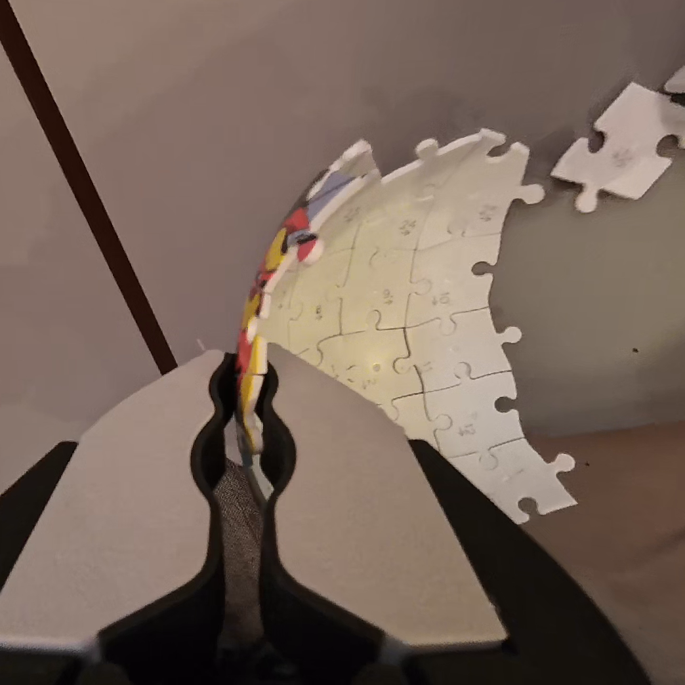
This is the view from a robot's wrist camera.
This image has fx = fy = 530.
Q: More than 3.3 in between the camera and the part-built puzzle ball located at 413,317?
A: Yes
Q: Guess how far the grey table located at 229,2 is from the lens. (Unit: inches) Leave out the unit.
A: 5.8
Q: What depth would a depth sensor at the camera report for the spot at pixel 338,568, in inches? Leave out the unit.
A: 2.7
